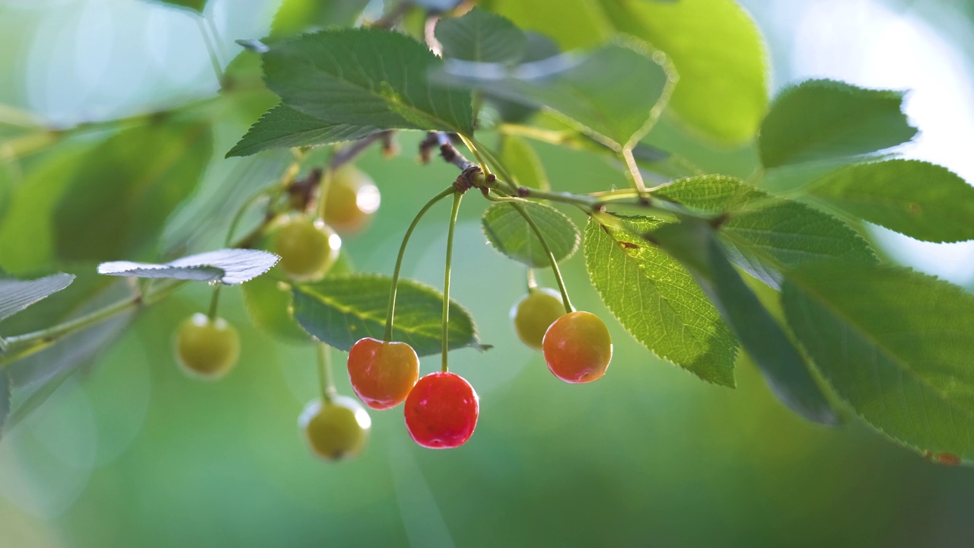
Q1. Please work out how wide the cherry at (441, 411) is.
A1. 0.018 m

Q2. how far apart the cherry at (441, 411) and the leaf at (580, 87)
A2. 0.091 m

